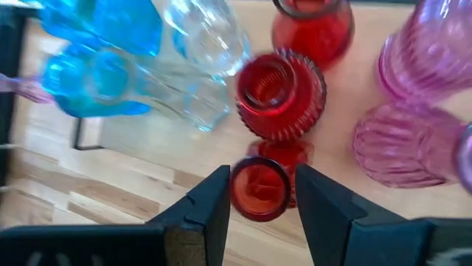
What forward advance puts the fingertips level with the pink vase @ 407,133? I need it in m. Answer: In the gripper's forward direction, the gap from the tips to the pink vase @ 407,133 measures 0.03 m.
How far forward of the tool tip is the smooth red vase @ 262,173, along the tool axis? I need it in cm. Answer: Moving straight along its axis, the tool tip reaches the level of the smooth red vase @ 262,173 after 2 cm.
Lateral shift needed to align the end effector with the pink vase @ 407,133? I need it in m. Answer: The left-right offset of the pink vase @ 407,133 with respect to the end effector is 0.09 m to the right.
